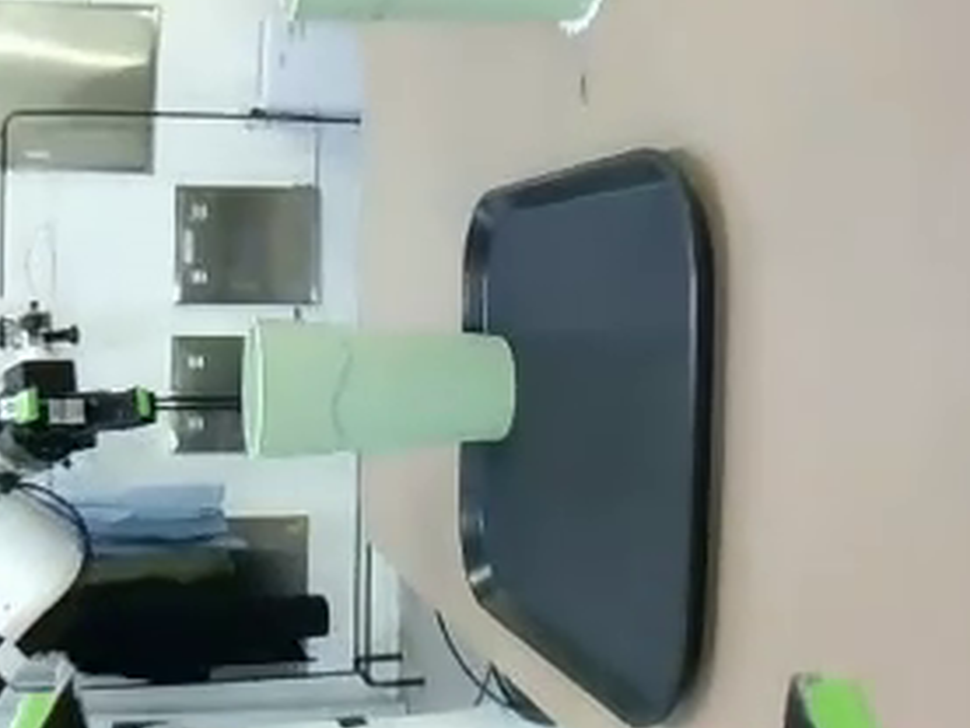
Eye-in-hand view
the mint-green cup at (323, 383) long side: 0.162 metres.
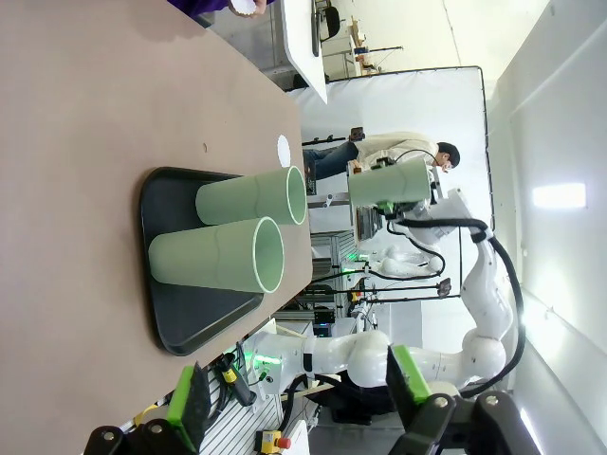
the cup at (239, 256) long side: 0.170 metres.
